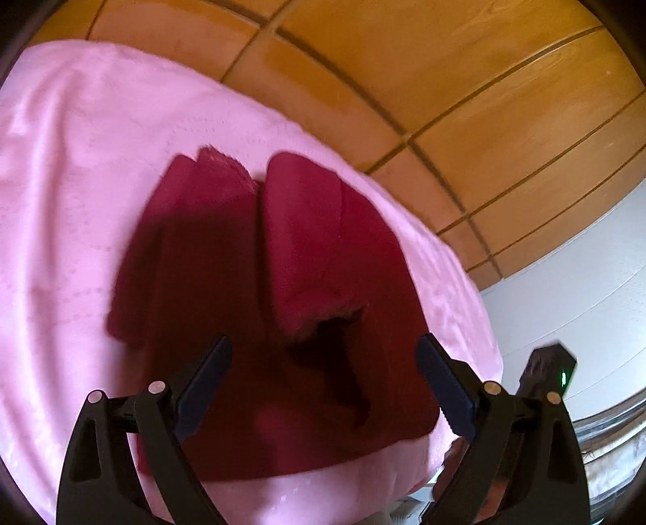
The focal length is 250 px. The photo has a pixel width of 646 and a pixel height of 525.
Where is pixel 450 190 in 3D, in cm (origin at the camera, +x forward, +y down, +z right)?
(60.4, -22.0, 35.5)

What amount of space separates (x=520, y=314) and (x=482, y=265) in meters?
0.418

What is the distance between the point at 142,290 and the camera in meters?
0.119

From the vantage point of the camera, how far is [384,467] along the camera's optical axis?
0.174 meters

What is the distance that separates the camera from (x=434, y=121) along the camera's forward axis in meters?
0.428

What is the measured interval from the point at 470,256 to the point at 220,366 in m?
1.049

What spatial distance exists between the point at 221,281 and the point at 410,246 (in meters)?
0.412

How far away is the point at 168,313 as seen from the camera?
0.122m

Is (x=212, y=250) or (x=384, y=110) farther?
(x=384, y=110)

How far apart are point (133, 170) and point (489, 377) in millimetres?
888

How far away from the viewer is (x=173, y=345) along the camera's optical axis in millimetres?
116

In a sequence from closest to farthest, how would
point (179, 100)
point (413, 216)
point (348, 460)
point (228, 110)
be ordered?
1. point (348, 460)
2. point (179, 100)
3. point (228, 110)
4. point (413, 216)

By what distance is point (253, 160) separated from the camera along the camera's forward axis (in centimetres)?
26.2

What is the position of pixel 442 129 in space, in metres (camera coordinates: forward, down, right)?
(0.443, -0.310, 0.265)

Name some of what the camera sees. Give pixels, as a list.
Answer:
- dark red garment (282, 283)

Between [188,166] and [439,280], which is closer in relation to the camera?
[188,166]

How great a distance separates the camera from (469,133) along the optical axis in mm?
446

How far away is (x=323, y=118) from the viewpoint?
0.420 m
